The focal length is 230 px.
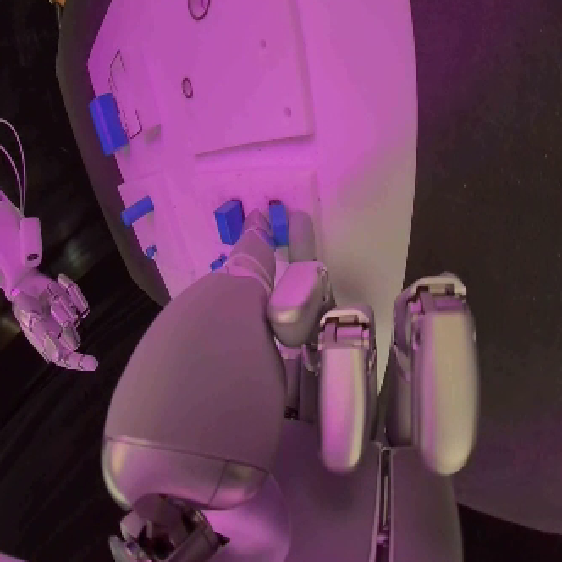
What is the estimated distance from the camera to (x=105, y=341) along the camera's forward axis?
0.766 metres

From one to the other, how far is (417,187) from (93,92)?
41.1 cm

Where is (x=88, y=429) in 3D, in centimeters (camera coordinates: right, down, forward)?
(-61.3, 38.7, 52.7)

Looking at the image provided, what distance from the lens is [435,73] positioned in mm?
70

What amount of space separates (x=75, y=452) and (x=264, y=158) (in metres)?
0.871

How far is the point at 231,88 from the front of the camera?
0.395ft

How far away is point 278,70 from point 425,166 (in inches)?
3.22

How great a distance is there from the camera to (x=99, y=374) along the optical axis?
661 millimetres

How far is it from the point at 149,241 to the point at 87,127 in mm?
246

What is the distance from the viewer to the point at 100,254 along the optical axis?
0.951m

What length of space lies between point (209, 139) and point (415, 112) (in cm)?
13.2

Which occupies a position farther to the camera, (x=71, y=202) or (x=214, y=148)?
(x=71, y=202)

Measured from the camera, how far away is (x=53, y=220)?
0.710 m

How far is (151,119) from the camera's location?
0.570ft

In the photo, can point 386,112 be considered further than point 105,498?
No

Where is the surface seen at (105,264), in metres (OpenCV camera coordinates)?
(-0.903, -0.071, 0.989)

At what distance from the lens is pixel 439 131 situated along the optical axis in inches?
3.22

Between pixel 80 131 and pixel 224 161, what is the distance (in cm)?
43.8

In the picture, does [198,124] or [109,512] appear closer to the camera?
[198,124]

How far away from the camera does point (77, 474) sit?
0.430m

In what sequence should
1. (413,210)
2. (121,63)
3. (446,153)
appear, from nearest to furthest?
(446,153) → (413,210) → (121,63)

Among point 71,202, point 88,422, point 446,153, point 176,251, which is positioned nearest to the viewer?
point 446,153

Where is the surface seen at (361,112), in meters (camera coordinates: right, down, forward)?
(0.039, -0.064, 0.097)
